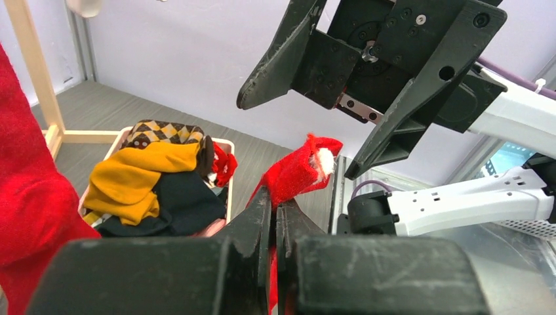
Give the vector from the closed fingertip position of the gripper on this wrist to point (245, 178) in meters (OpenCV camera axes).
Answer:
(-0.068, 0.025, 0.472)

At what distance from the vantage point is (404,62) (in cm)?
18.5

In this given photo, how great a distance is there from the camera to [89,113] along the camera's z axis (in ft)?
2.172

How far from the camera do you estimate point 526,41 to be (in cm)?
52.6

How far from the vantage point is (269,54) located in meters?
0.177

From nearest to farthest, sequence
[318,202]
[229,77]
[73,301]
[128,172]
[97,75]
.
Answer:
[73,301] → [128,172] → [318,202] → [229,77] → [97,75]

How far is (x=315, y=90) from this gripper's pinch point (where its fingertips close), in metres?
0.109

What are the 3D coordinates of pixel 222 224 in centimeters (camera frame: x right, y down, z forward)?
(-8.4, 9.8, 43.1)

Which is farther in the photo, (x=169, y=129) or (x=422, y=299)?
(x=169, y=129)

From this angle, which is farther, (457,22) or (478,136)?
(478,136)

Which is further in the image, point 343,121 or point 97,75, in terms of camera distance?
point 97,75

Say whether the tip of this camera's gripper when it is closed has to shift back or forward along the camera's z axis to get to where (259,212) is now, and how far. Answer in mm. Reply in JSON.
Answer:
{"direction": "back", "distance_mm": 45}

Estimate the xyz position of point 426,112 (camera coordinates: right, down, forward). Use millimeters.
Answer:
(98, -31, 185)

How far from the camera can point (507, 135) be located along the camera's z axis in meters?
0.301

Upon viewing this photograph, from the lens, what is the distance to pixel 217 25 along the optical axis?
25.06 inches

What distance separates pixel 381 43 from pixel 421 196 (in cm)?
30.9

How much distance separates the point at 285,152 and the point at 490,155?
47.9 centimetres

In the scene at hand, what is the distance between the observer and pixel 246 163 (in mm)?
660

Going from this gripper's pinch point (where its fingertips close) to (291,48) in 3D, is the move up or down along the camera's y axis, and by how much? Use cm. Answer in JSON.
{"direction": "up", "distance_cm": 9.1}

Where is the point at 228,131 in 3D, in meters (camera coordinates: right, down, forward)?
(-0.128, -0.072, 0.738)

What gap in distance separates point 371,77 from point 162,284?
210 millimetres

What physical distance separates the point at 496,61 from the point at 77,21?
0.947 metres

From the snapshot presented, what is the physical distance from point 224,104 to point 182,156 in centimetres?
33.7

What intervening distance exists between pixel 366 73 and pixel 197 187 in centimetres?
30.7

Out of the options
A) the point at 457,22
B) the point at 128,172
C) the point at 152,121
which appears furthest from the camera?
the point at 152,121

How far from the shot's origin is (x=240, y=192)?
587 millimetres

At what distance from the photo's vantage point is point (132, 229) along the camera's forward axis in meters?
0.384
